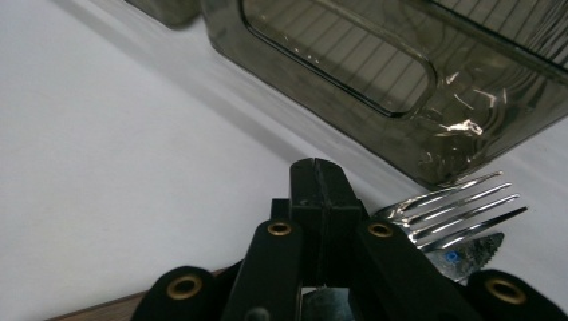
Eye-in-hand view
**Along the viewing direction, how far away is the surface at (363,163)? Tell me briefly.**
14.0cm, roughly.

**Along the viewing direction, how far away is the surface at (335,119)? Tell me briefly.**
14.1cm, roughly.

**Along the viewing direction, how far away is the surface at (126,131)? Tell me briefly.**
14.6cm, roughly.

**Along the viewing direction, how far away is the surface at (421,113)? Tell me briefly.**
10.3cm, roughly.

